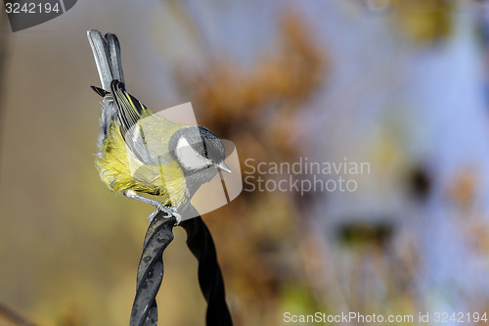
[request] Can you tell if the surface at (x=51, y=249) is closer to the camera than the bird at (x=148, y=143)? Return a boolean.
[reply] false
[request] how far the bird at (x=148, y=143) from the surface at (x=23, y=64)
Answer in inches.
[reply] 7.6 inches
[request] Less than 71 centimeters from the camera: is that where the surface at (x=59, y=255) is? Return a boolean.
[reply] true
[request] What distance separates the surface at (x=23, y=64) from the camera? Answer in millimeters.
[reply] 496 millimeters
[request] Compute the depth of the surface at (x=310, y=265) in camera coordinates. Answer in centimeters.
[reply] 50.1 centimeters
